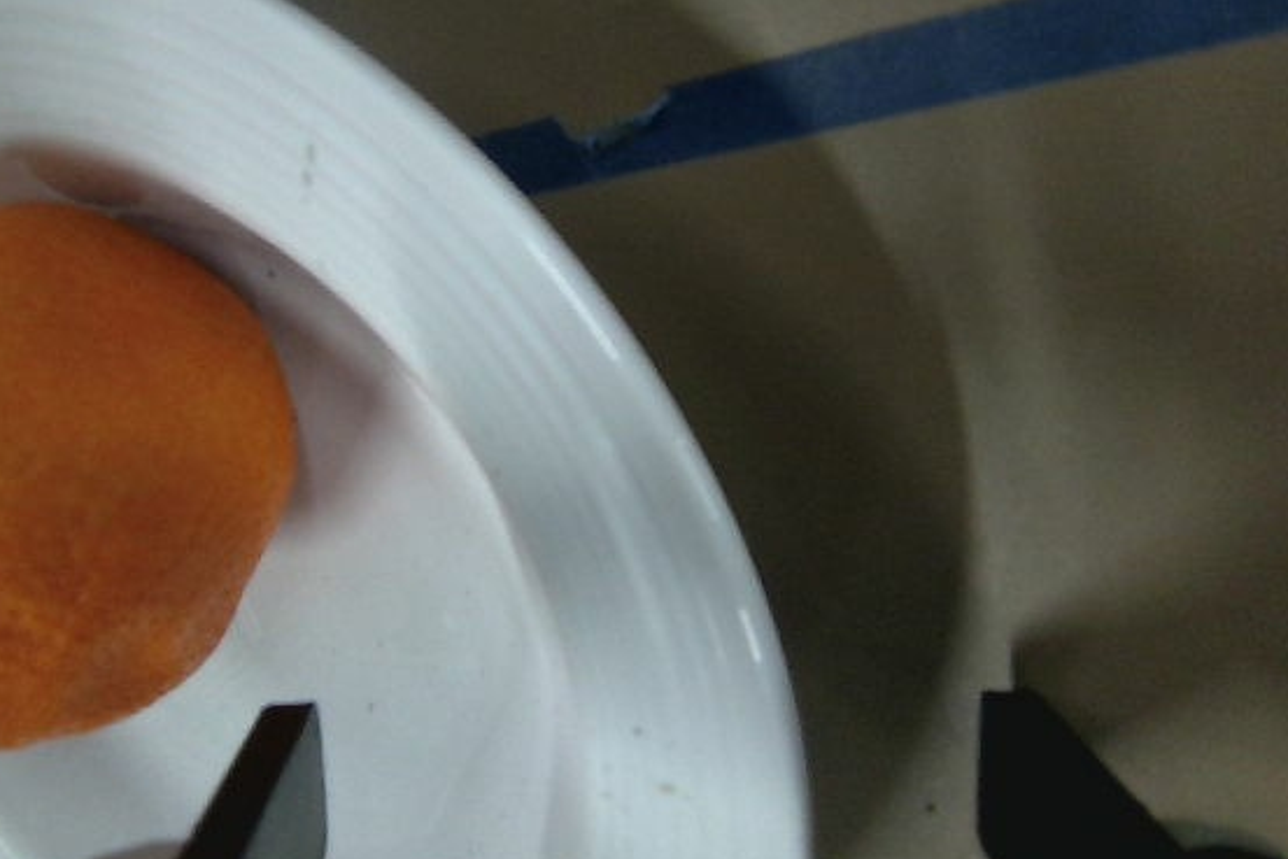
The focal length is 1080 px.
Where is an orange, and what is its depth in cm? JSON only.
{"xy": [54, 417], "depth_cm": 13.5}
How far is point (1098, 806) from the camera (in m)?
0.114
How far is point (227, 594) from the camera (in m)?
0.155
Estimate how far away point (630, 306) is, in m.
0.149
